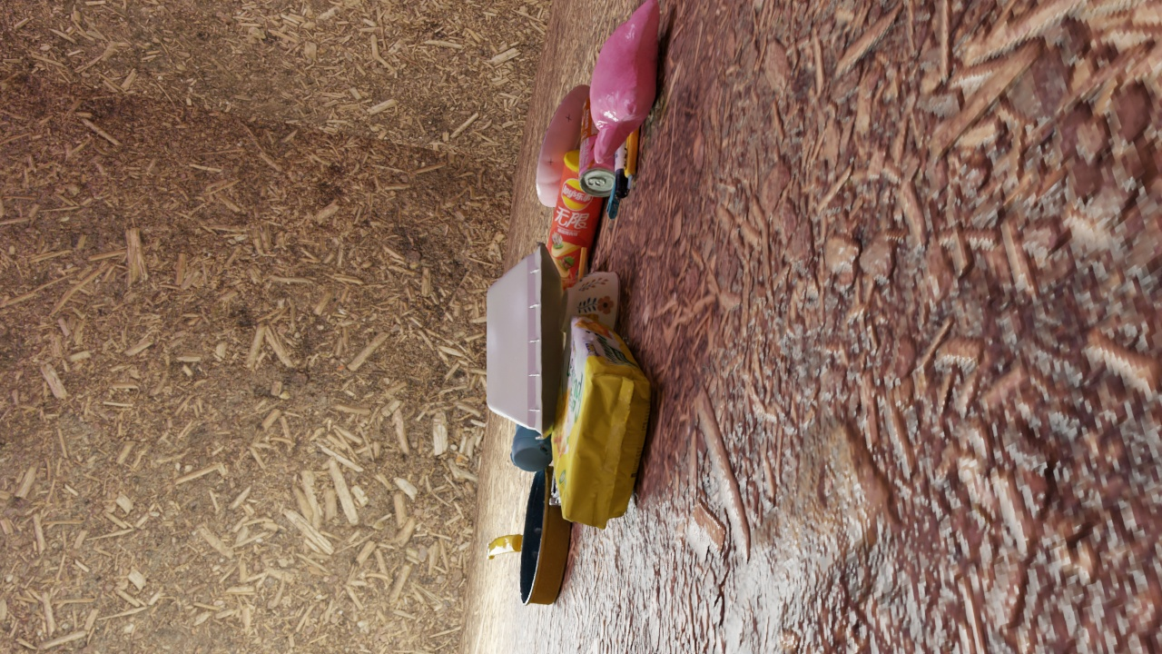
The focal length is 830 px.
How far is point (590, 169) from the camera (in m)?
1.121
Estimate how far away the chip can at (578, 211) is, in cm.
124.9
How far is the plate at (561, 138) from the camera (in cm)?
127.8
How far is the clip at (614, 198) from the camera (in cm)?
110.3
